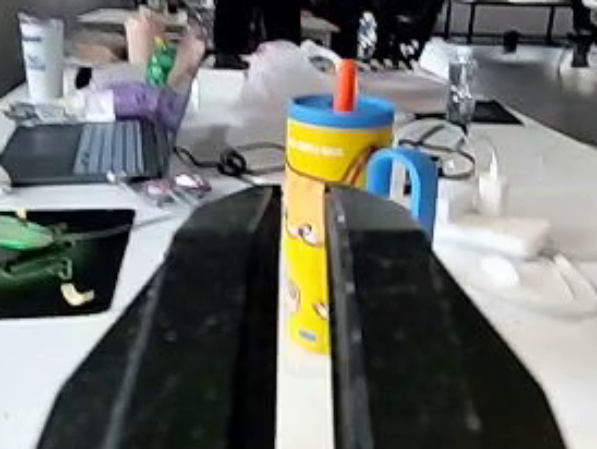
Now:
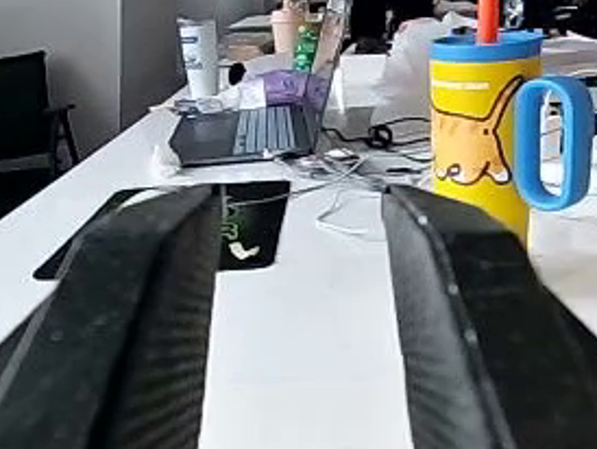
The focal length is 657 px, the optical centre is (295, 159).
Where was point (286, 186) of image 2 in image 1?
[130, 216]
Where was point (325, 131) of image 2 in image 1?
[177, 152]
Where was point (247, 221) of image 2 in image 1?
[83, 257]
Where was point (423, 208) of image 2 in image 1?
on the gripper
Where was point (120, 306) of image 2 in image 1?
on the gripper
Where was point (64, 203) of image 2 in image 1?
out of view
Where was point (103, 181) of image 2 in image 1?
out of view
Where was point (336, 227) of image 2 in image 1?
hidden
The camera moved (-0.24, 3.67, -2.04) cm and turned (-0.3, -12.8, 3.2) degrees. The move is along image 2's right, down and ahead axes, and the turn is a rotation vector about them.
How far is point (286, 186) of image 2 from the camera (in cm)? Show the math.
In image 1: (130, 216)
Lens distortion: small
With the camera's turn undone = (130, 216) rotated by (0.3, 12.8, -3.2) degrees = (283, 216)
Shift in y = 216 - 186 = 30 px
Pixels from centre = 216 - 159 = 57 px
Depth = (focal length * move down - pixels from centre * move ahead) / shift = (657 * 3.67 - 57 * (-2.04)) / 30 = (2411.19 - (-116.28)) / 30 = 2527.47 / 30 = 84.2 cm
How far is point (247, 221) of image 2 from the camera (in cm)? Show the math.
In image 1: (83, 257)
Lens distortion: small
With the camera's turn undone = (83, 257) rotated by (0.3, 12.8, -3.2) degrees = (242, 256)
Shift in y = 256 - 221 = 35 px
Pixels from centre = 256 - 159 = 97 px
Depth = (focal length * move down - pixels from centre * move ahead) / shift = (657 * 3.67 - 97 * (-2.04)) / 35 = (2411.19 - (-197.88)) / 35 = 2609.07 / 35 = 74.5 cm
